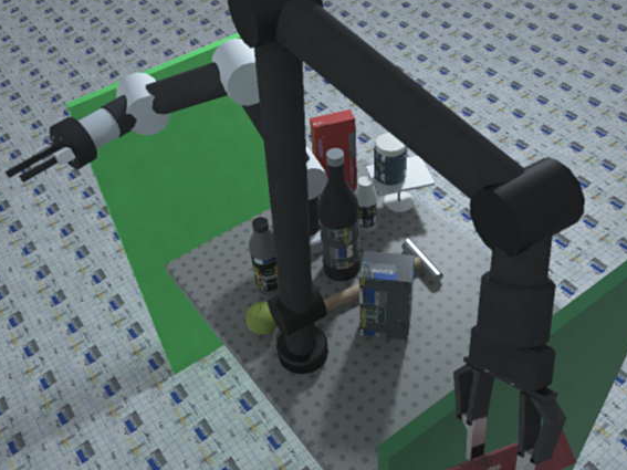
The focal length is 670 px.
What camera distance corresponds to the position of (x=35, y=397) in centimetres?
214.4

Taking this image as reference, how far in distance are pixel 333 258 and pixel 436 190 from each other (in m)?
1.478

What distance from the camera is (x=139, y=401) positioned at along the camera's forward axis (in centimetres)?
210.7

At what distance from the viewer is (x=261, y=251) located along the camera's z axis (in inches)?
49.40

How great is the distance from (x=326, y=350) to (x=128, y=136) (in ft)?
2.358

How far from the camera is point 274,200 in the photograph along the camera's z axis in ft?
2.981

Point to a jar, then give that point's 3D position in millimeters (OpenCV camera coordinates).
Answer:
[389,160], at (156, -152, 1371)

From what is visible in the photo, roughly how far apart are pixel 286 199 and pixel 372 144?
6.860ft

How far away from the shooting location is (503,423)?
969mm

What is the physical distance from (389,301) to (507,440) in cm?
29.7

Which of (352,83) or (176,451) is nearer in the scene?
(352,83)

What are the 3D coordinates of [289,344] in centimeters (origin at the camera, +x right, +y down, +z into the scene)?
(-4.3, 19.5, 119.1)

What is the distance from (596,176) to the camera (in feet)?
8.843

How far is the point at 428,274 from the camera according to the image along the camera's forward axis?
133.3 cm

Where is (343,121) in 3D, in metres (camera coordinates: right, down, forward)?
(0.063, -0.240, 1.411)

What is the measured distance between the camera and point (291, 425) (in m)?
1.148

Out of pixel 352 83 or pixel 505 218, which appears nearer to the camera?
pixel 505 218

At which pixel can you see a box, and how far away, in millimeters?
(336, 136), 1433 millimeters

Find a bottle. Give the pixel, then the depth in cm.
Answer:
[366,205], 139.3 cm
